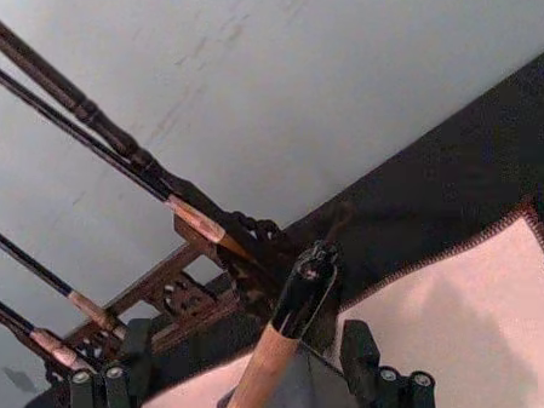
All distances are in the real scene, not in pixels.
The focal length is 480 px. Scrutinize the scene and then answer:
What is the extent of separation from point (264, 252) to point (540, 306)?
5.63 inches

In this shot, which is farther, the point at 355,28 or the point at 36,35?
the point at 36,35

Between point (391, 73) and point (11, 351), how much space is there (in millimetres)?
756

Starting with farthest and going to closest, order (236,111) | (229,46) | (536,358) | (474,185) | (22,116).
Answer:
(22,116) → (236,111) → (229,46) → (474,185) → (536,358)

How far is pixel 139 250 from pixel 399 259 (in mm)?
341

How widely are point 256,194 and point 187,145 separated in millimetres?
83

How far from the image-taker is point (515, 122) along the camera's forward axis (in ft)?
1.028

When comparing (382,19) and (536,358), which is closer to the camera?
(536,358)

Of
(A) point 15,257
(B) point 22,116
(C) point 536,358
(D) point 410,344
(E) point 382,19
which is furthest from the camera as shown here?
(B) point 22,116

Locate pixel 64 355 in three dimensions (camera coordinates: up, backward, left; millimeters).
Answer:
(-130, -397, 177)

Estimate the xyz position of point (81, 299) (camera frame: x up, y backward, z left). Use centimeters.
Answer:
(-7.1, -34.6, 14.2)

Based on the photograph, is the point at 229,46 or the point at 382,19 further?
the point at 229,46

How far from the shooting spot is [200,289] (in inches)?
12.79

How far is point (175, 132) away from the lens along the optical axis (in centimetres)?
44.7

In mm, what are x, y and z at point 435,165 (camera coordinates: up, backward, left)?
(28, -351, -116)

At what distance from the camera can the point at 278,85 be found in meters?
0.400

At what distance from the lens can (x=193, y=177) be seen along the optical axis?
476mm

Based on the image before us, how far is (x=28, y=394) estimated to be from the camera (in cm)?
86.2

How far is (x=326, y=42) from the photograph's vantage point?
1.217 ft

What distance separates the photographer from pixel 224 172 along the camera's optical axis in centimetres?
46.6

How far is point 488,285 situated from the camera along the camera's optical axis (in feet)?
0.797

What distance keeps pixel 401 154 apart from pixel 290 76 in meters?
0.111

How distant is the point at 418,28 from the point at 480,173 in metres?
0.121
